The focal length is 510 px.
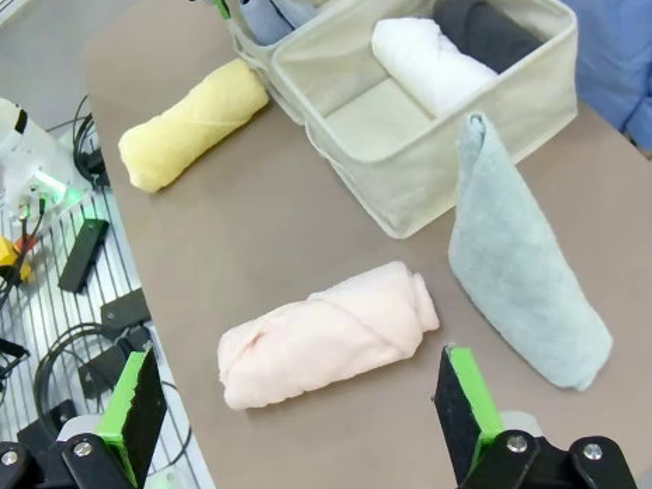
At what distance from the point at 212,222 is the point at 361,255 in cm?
20.9

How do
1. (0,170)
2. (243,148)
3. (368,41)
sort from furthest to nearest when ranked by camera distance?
(0,170) > (243,148) > (368,41)

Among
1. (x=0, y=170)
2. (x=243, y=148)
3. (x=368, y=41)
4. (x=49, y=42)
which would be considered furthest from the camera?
(x=49, y=42)

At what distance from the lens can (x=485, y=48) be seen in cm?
54.3

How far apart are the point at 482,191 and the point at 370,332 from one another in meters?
0.161

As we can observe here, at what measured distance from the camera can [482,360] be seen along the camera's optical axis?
474mm

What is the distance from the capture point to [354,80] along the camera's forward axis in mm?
637

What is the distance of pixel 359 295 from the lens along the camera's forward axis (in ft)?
1.512

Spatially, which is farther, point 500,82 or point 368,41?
point 368,41

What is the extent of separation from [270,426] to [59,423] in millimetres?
460

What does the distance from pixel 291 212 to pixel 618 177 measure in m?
0.388

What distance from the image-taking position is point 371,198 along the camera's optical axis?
20.49 inches

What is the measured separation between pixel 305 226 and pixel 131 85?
1.621 ft

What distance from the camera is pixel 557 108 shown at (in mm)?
509

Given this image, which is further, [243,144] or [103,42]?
[103,42]

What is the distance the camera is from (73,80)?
2.621 metres

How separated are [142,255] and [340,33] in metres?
0.391

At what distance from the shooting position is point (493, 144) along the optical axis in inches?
13.63

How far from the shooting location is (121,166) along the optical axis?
75.9cm

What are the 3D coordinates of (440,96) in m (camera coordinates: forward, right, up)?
(0.533, 0.127, 0.161)

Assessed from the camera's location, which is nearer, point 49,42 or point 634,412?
point 634,412

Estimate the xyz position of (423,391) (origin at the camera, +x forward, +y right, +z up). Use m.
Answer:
(0.480, 0.097, -0.144)

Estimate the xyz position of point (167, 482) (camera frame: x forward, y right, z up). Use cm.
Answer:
(65.8, -22.2, -34.7)
